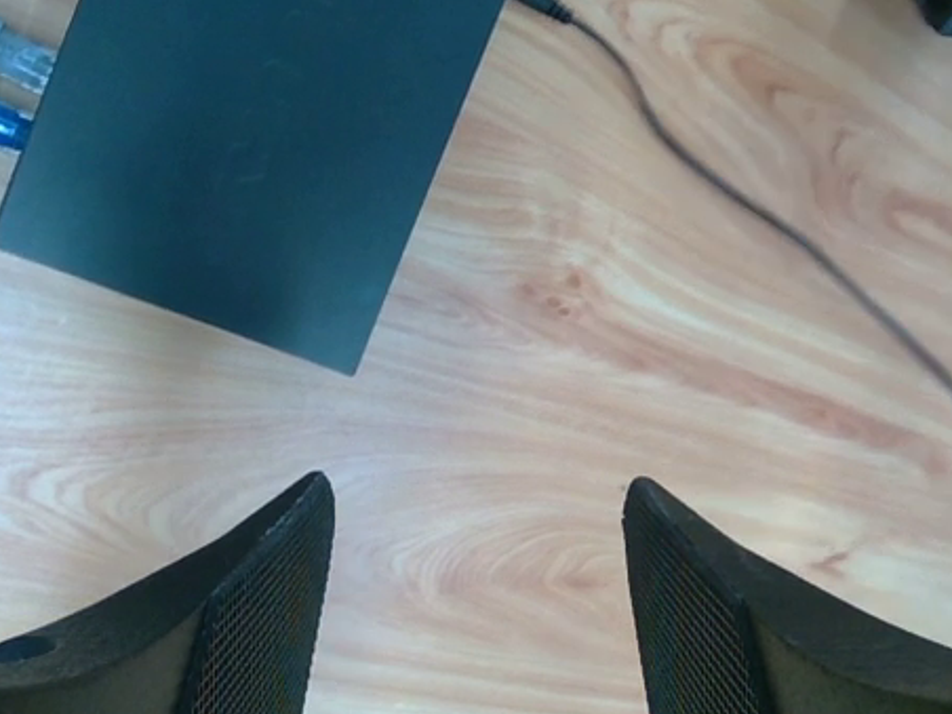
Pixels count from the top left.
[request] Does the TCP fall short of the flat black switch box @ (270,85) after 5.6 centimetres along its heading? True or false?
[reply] True.
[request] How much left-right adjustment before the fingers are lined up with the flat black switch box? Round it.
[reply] 6 centimetres to the left.
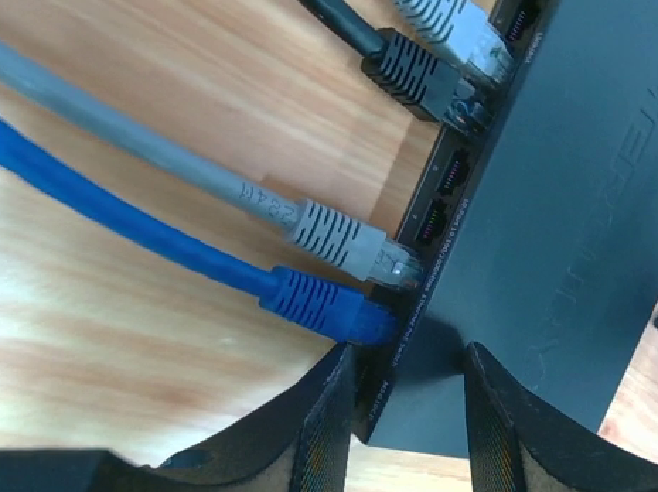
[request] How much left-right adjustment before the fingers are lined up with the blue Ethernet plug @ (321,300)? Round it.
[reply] 2 centimetres to the left.
